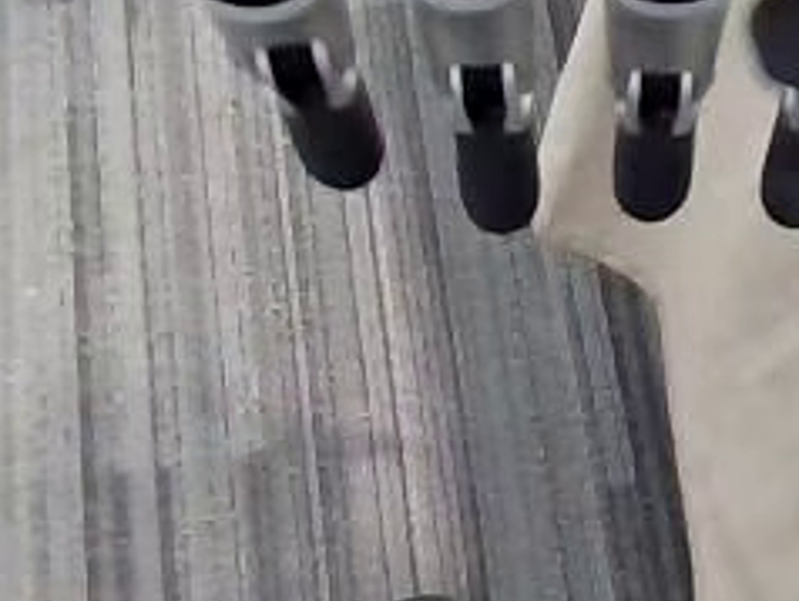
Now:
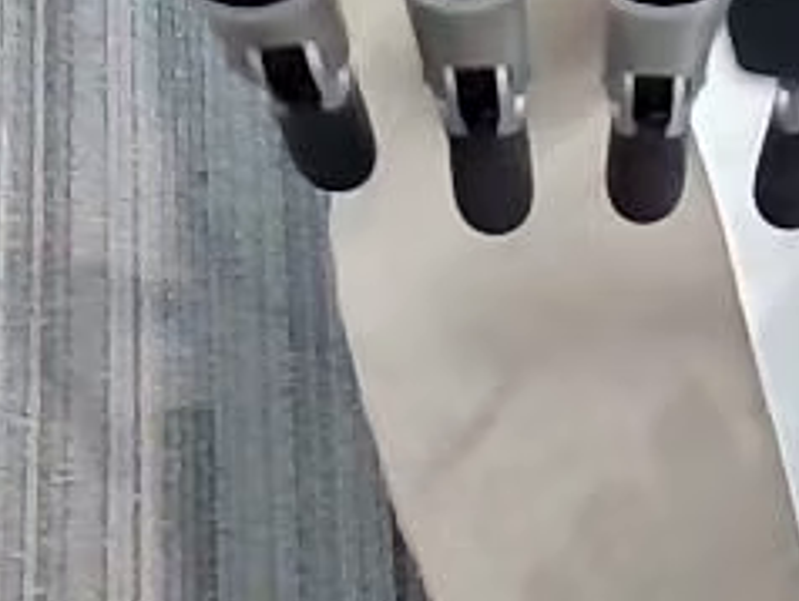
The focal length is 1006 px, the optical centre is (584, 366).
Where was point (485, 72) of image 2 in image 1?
on the gripper
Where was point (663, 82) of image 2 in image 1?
on the gripper
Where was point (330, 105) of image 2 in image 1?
on the gripper
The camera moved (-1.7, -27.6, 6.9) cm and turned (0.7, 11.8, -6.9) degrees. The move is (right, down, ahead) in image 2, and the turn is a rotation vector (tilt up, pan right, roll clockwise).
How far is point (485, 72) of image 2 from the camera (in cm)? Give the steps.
In image 1: it moves with the camera, so can't triangulate
Estimated depth ≈ 14.3 cm
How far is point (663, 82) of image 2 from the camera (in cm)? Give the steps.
In image 1: it moves with the camera, so can't triangulate
Estimated depth ≈ 13.6 cm
